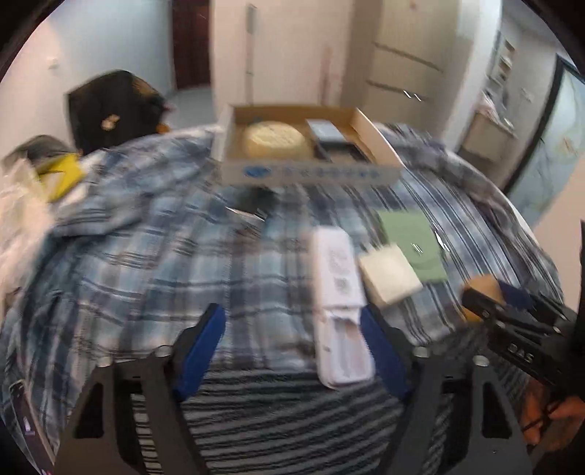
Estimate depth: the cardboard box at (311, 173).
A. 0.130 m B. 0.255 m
B. 0.255 m
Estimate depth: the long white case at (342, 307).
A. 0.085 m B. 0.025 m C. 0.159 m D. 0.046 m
C. 0.159 m
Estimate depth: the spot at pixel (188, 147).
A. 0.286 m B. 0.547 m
A. 0.286 m
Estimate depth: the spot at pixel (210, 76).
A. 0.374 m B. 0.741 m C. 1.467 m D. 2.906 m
D. 2.906 m
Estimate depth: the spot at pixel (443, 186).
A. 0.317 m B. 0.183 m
A. 0.317 m
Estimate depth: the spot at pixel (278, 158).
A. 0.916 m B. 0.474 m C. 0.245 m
C. 0.245 m
